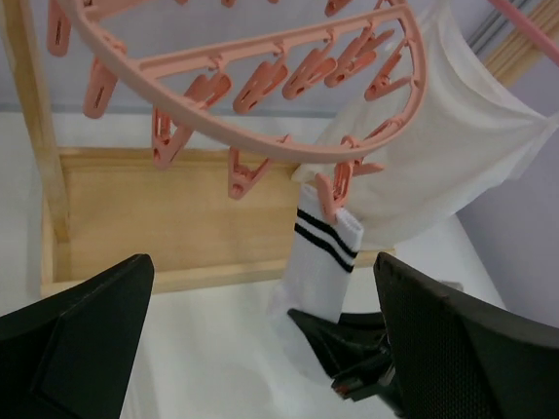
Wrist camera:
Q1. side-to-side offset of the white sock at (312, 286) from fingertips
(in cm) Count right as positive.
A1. 5.2

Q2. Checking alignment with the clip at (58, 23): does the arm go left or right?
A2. left

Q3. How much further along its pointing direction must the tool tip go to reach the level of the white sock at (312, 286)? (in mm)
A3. 106

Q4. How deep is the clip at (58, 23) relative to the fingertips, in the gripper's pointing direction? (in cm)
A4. 17.0

